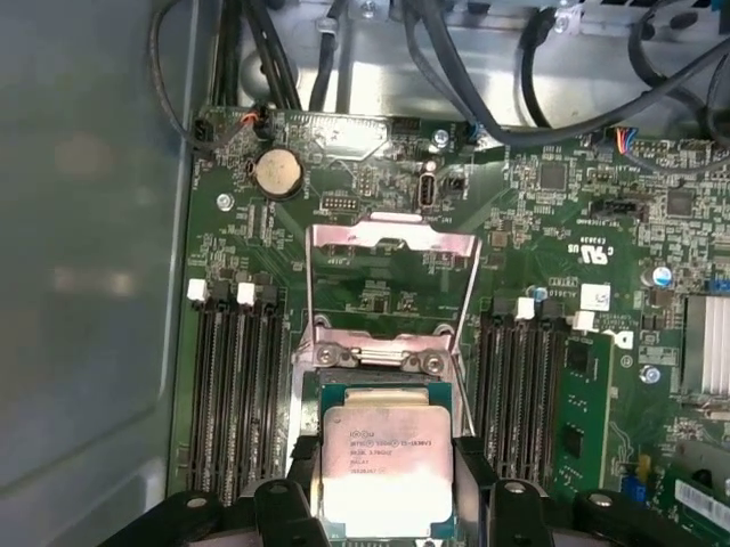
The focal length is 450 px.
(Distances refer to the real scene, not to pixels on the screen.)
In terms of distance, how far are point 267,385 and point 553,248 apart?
5.56 inches

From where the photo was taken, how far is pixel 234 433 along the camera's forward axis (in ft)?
0.654

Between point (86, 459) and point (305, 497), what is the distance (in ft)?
0.275

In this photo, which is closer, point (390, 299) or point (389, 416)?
point (389, 416)

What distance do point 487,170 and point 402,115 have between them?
0.050 metres

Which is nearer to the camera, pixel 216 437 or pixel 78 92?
pixel 78 92

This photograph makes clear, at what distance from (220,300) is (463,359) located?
0.353 ft

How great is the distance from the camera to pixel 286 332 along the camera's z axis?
0.201m

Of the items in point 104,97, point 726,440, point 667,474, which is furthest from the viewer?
point 726,440

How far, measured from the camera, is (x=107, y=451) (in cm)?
15.7

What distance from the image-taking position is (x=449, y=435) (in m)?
0.154

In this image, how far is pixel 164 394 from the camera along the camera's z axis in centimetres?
19.6

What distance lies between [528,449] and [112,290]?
0.178 metres

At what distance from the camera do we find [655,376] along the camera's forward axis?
0.649ft

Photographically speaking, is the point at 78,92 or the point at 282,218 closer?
the point at 78,92

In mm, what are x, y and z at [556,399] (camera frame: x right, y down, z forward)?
(84, 52, 194)

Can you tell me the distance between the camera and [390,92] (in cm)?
21.8

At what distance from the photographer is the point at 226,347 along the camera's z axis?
7.83 inches

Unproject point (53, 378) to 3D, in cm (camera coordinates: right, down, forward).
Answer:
(-8.7, 2.8, 12.6)

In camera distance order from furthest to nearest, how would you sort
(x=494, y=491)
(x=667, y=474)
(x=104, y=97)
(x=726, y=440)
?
(x=726, y=440) > (x=667, y=474) > (x=104, y=97) > (x=494, y=491)

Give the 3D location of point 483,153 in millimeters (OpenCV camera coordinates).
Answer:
(54, -57, 204)

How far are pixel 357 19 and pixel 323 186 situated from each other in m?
0.088

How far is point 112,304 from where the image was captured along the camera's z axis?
6.04 inches
